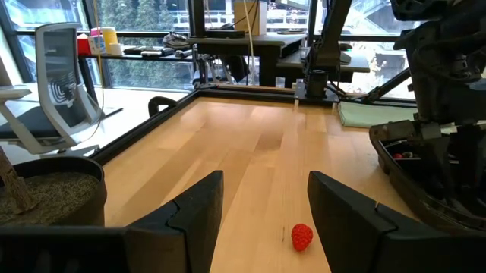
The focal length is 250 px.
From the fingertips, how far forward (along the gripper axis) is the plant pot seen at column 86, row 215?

3.4 inches

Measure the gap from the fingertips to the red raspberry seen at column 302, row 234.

8.0 inches

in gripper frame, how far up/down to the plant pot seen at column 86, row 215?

down by 3.3 inches

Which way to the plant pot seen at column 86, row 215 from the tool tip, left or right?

left

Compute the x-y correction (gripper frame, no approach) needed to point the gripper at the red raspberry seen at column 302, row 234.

right by 2.2 inches, down by 5.7 inches

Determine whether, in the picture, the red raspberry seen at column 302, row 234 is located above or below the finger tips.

below

